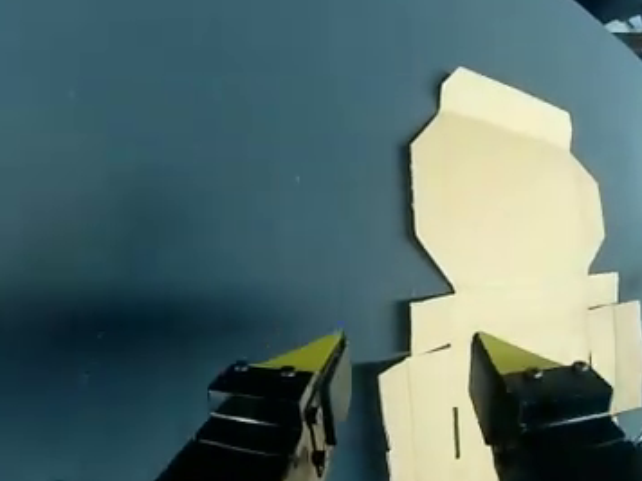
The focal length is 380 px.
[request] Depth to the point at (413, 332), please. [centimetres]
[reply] 23.4
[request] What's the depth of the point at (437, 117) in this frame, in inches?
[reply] 10.7
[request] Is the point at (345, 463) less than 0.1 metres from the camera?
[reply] No.
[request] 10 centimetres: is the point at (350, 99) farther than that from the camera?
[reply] Yes.
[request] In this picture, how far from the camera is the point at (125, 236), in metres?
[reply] 0.185
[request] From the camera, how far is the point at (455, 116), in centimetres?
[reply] 27.9
